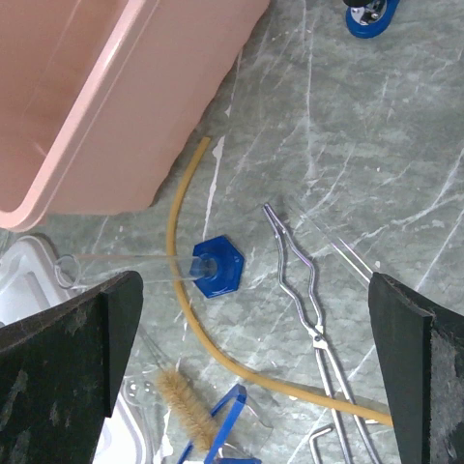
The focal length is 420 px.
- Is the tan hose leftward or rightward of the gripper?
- right
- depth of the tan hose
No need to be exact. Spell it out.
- thirteen inches
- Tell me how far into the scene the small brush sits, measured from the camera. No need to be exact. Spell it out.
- fourteen inches
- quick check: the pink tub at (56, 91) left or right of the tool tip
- left
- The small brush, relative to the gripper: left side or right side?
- left
